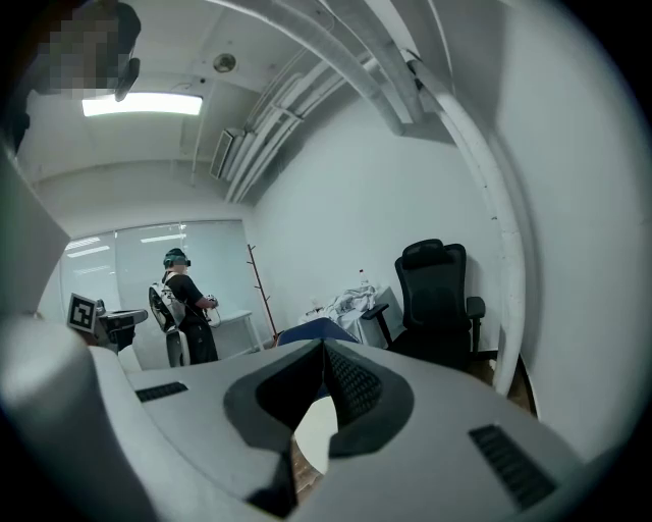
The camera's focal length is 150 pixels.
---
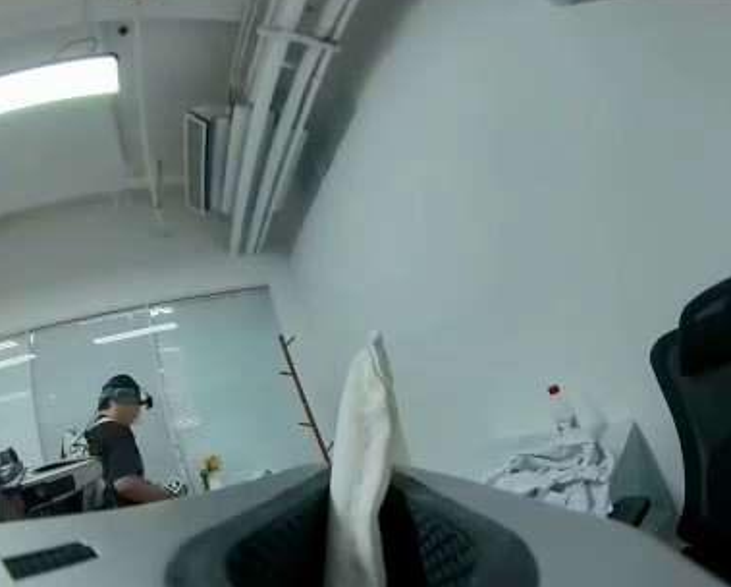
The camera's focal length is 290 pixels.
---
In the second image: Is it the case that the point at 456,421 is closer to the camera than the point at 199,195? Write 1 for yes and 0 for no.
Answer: 1
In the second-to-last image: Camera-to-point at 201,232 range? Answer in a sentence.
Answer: Seen from the camera, the point at 201,232 lies at a depth of 1.97 m.
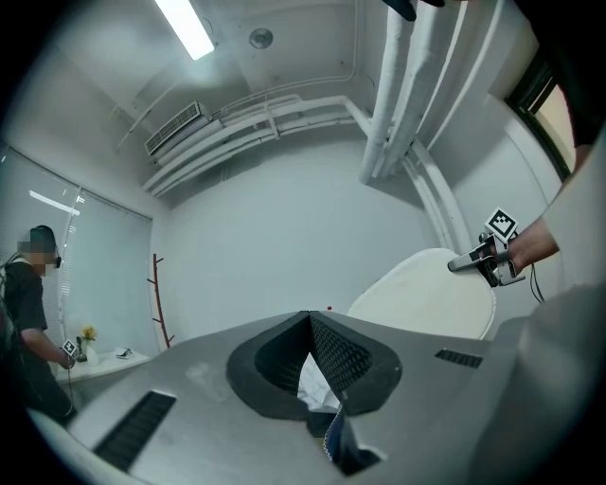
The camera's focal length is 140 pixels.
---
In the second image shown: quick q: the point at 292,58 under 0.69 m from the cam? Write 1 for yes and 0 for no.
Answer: 0
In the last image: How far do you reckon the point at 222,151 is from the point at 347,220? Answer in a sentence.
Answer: The point at 222,151 and the point at 347,220 sit about 1.50 m from each other.
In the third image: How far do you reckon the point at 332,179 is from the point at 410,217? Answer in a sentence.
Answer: A string stretched from the point at 332,179 to the point at 410,217 would measure 0.85 m.
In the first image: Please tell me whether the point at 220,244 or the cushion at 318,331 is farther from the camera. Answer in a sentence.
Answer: Of the point at 220,244 and the cushion at 318,331, the more remote from the camera is the point at 220,244.
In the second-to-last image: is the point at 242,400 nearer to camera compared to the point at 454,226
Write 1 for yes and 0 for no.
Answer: 0
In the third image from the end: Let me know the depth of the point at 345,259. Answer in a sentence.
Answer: As far as I can tell, the point at 345,259 is 1.54 m from the camera.
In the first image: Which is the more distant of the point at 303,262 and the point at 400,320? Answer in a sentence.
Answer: Of the point at 303,262 and the point at 400,320, the more distant from the viewpoint is the point at 303,262.
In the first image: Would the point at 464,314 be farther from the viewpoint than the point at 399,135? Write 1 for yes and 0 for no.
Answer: 0
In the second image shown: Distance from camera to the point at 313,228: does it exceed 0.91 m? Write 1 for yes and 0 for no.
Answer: 1
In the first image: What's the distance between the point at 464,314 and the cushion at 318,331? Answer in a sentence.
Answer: The vector from the point at 464,314 to the cushion at 318,331 has a length of 0.89 m.
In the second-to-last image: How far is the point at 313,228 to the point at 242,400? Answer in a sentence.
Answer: The real-world distance between the point at 313,228 and the point at 242,400 is approximately 1.43 m.
